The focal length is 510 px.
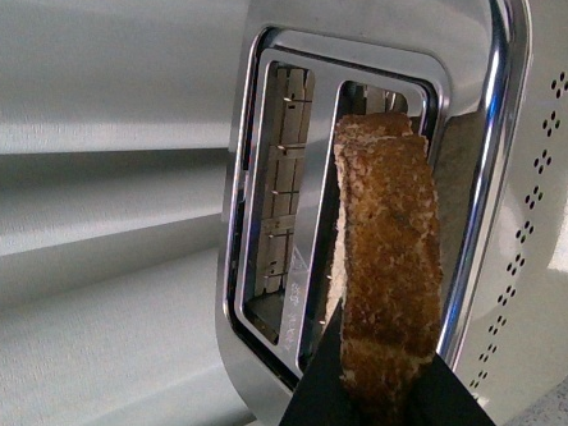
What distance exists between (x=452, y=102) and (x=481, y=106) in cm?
1.0

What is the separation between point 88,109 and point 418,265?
0.874 ft

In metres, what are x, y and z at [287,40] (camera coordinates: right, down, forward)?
(0.001, -0.076, 0.223)

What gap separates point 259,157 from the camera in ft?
0.820

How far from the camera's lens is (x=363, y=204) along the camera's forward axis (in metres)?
0.077

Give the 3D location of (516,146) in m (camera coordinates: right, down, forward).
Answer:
(0.073, -0.021, 0.157)

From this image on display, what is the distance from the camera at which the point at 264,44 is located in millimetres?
237

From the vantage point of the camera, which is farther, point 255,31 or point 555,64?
point 255,31

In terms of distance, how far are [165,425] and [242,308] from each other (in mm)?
211

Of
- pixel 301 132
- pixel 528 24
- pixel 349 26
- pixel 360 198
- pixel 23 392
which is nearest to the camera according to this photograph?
pixel 360 198

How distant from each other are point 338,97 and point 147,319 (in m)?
0.216

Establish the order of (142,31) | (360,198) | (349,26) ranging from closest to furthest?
1. (360,198)
2. (349,26)
3. (142,31)

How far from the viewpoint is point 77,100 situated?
29.4cm

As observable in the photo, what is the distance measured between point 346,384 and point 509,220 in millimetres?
120

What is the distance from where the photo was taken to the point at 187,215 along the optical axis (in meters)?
0.341

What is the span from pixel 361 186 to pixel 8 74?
0.266 metres

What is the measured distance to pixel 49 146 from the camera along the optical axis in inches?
11.30

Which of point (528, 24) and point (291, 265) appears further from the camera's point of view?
point (291, 265)

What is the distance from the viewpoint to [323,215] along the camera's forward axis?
21.6cm

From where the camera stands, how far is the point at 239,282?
0.912 feet

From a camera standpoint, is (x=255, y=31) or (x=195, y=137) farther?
(x=195, y=137)

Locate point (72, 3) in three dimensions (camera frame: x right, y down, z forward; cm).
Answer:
(-12.4, -12.3, 30.0)

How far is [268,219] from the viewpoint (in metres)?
0.259
